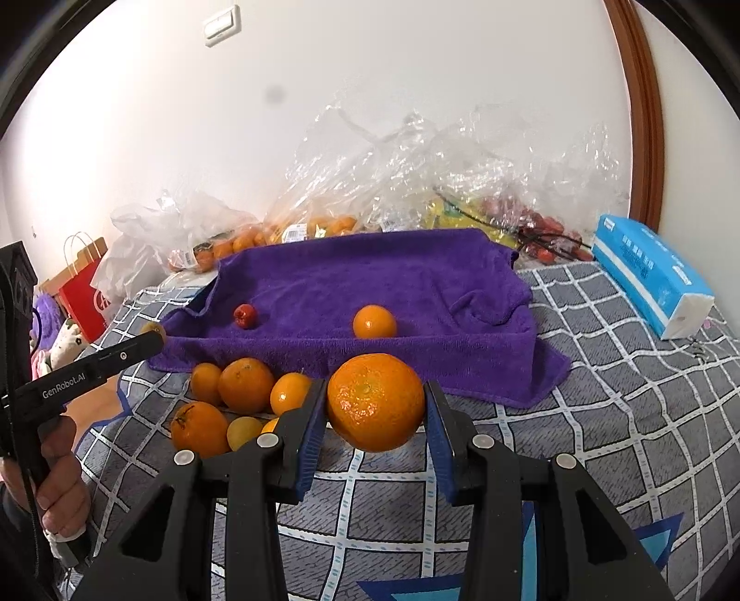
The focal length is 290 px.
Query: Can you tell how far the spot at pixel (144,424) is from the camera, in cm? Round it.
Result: Roughly 17 centimeters.
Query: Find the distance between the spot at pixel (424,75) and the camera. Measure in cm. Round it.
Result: Roughly 34 centimeters.
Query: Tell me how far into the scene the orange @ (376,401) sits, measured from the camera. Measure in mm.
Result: Roughly 100 millimeters.
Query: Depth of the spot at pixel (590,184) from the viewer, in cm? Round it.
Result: Roughly 31 centimeters.
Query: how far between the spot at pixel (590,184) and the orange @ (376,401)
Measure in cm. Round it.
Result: Roughly 45 centimeters.
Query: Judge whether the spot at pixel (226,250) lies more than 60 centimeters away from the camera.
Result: Nope.
